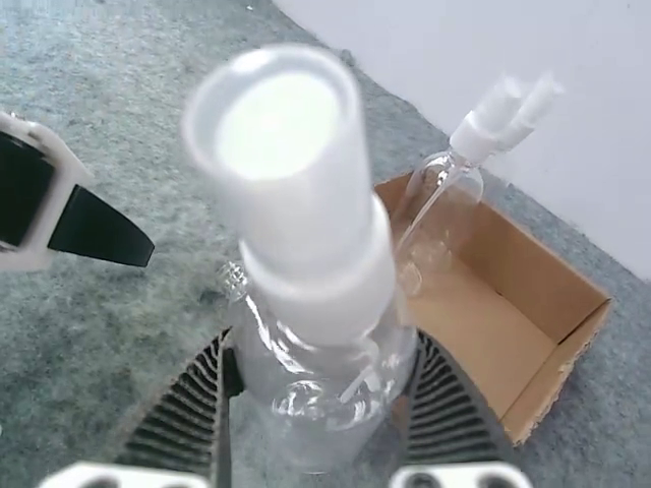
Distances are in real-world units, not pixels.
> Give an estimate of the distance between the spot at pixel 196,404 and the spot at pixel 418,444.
roughly 46 millimeters
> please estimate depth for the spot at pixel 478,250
roughly 380 millimeters
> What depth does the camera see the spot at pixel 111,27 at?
roughly 488 millimeters
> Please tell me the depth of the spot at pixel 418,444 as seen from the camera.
roughly 88 millimeters
